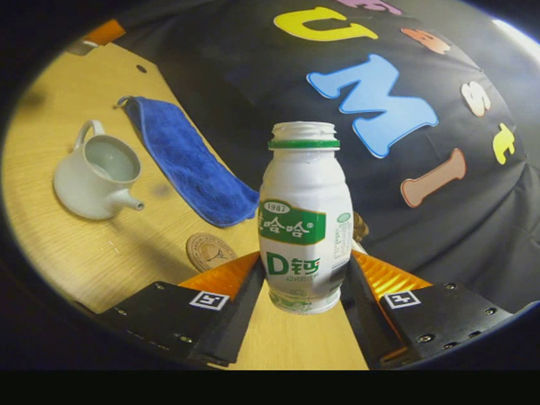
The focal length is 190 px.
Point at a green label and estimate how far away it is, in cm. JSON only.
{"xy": [289, 225], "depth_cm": 10.0}
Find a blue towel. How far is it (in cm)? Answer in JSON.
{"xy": [187, 157], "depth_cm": 31.1}
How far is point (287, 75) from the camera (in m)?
0.43
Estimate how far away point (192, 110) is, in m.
0.46
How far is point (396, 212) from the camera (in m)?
0.57
